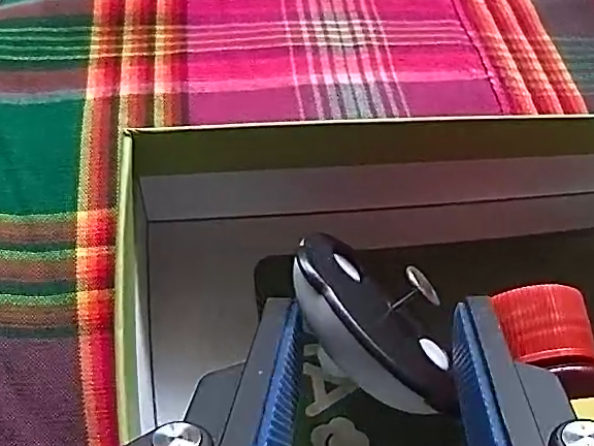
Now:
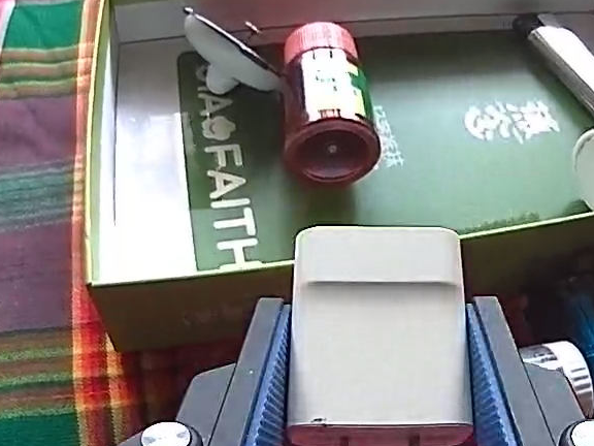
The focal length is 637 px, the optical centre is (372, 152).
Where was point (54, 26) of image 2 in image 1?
[34, 162]
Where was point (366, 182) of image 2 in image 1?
out of view
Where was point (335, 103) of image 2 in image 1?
out of view
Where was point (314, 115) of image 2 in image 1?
out of view
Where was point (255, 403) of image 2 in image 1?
on the gripper
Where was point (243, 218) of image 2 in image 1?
out of view
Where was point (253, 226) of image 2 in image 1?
out of view
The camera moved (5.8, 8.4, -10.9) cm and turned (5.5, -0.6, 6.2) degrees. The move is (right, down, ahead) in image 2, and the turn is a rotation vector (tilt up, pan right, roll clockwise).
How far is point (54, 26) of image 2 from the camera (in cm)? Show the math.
In image 1: (34, 162)
Lens distortion: too large to triangulate
Depth: about 26.1 cm
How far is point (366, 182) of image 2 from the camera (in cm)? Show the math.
In image 1: out of view, so can't triangulate
Depth: about 22.0 cm
